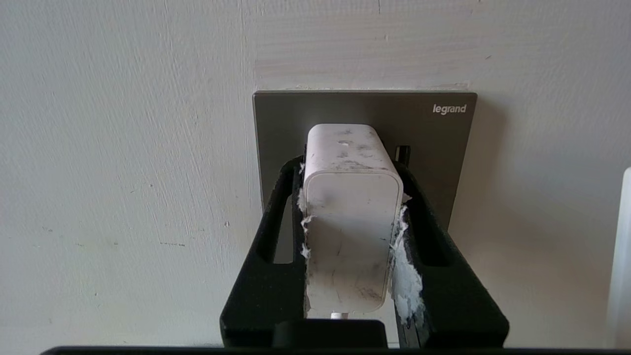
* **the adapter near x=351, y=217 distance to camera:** 0.098 m
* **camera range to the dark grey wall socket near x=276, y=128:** 0.129 m
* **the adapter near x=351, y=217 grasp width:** 0.028 m
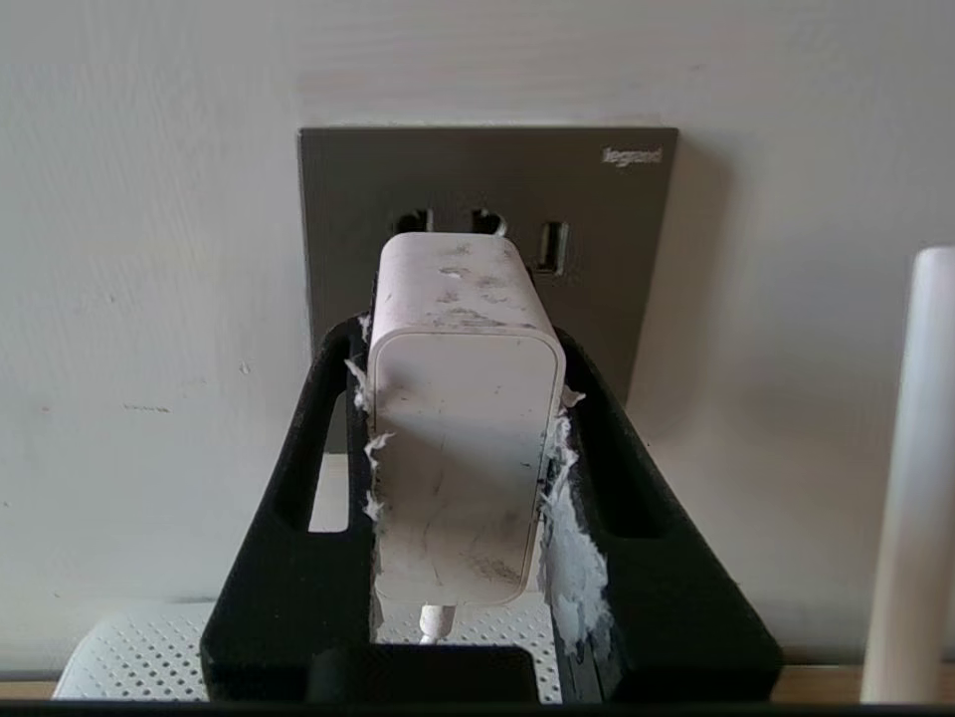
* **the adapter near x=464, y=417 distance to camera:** 0.099 m
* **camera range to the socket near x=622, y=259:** 0.159 m
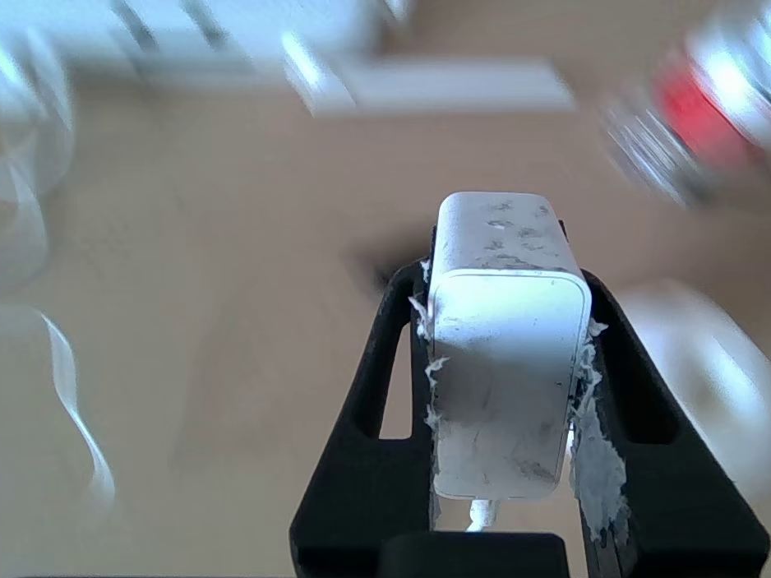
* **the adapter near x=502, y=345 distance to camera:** 0.102 m
